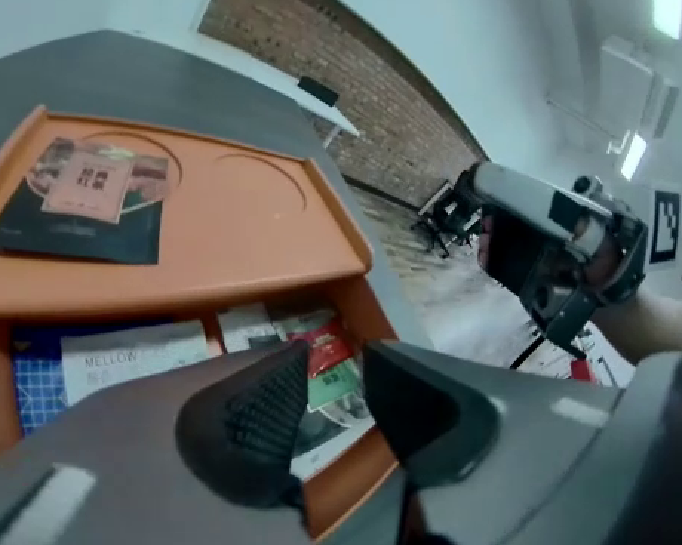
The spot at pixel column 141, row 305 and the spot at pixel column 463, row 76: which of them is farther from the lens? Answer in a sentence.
Comparing the spot at pixel column 463, row 76 and the spot at pixel column 141, row 305, the more distant object is the spot at pixel column 463, row 76.

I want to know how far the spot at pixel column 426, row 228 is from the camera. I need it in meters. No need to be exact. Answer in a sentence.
The photo places the spot at pixel column 426, row 228 at a depth of 2.8 metres.

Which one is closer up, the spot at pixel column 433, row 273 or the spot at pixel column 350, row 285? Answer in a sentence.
Of the spot at pixel column 433, row 273 and the spot at pixel column 350, row 285, nearest the camera position is the spot at pixel column 350, row 285.

